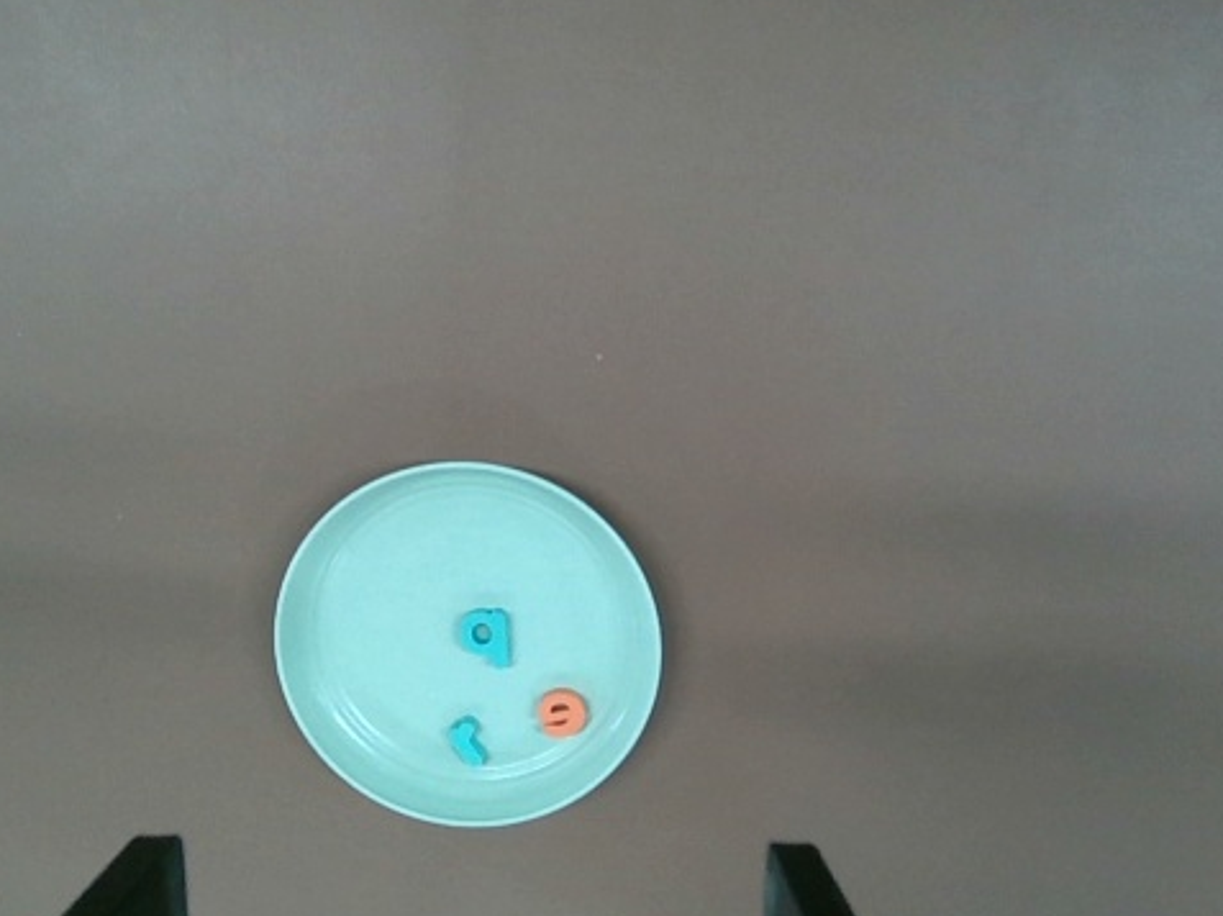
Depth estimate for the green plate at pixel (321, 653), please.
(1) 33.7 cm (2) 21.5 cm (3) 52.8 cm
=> (3) 52.8 cm
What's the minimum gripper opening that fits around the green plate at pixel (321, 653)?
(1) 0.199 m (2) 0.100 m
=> (1) 0.199 m
